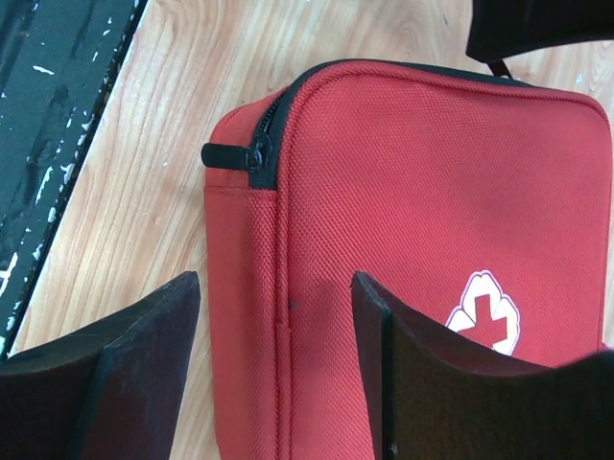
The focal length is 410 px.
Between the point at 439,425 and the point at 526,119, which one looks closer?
the point at 439,425

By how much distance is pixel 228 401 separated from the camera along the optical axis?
0.207m

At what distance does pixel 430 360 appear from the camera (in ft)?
0.237

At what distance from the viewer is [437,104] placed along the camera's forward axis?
0.610 feet

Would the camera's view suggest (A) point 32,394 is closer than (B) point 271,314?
Yes

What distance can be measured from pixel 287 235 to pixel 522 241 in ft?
0.451

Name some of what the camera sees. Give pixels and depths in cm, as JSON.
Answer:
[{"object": "black zip slider", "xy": [257, 158], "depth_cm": 16.2}]

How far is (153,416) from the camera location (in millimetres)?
98

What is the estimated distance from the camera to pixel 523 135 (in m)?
0.214

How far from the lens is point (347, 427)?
0.587ft

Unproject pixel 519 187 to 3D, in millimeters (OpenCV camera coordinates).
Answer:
(110, -22, 217)

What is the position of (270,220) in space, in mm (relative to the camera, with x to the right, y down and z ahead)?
(-15, -4, 161)

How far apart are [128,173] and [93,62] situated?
0.059 m

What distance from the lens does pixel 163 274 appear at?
233 mm

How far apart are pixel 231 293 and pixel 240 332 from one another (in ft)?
0.058

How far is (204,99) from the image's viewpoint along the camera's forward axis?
234mm

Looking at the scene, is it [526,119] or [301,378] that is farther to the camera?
[526,119]

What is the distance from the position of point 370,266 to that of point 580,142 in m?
0.155
